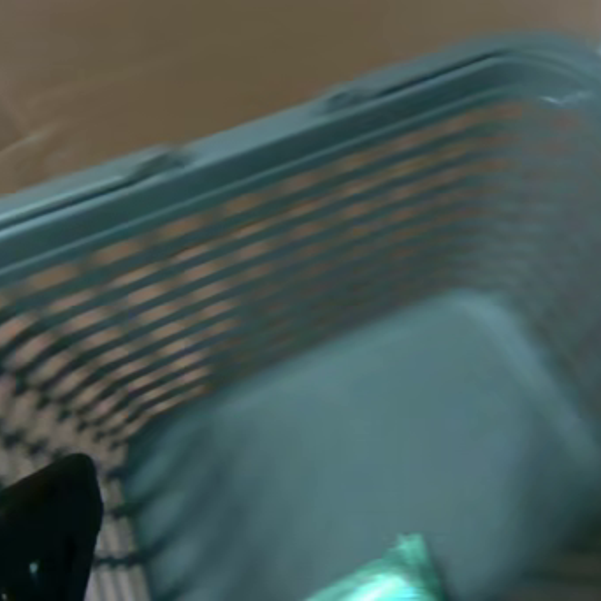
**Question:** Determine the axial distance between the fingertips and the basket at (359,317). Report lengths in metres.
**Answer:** ~0.361 m

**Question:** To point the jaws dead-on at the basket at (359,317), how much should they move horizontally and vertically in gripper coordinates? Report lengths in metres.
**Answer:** Right: 0.001 m; down: 0.169 m

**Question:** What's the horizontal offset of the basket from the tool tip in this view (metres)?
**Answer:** Right: 0.001 m

